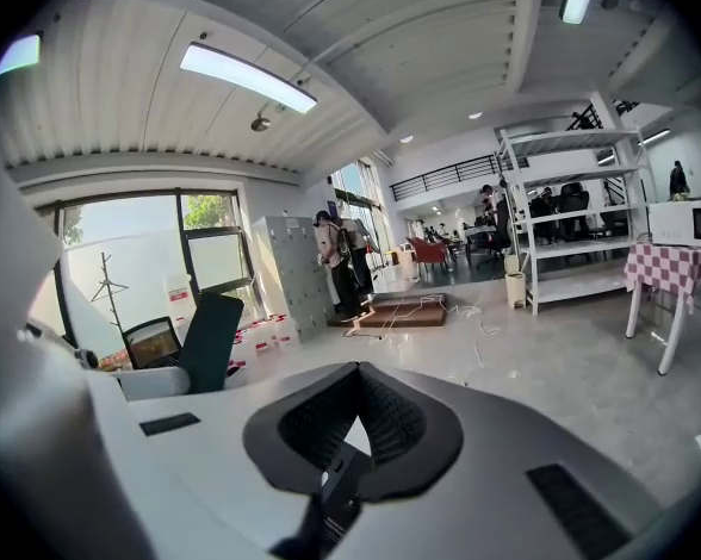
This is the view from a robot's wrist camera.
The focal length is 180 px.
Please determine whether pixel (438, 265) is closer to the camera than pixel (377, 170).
yes
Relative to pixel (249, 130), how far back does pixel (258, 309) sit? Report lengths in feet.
3.5 feet
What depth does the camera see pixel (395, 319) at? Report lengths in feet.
7.4 feet
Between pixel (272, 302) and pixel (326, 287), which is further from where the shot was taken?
pixel (326, 287)
